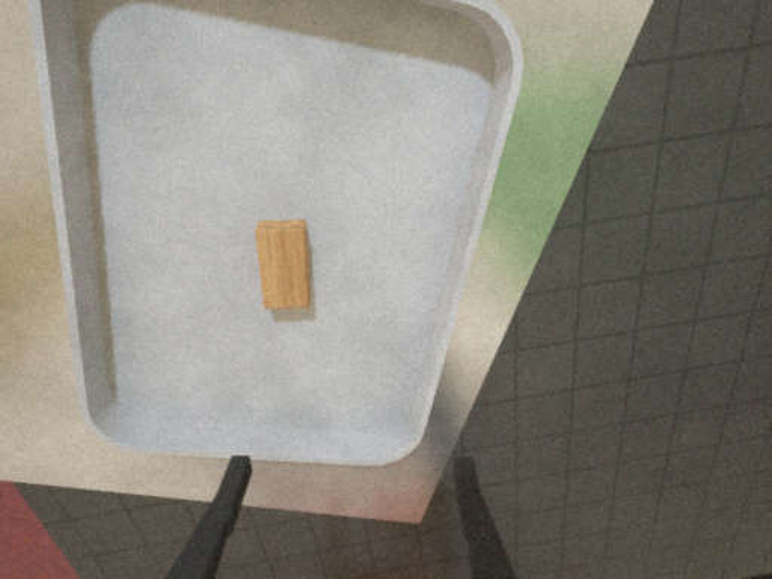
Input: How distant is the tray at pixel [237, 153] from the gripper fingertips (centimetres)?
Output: 18.8
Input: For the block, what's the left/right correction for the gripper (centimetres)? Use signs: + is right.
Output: -4.9
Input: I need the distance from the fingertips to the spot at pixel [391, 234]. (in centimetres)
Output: 16.8
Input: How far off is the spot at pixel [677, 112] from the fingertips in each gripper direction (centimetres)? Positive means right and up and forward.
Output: (18.6, 9.0, 18.8)
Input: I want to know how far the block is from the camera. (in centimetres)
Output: 27.1
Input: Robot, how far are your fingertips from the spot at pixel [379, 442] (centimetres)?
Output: 21.0
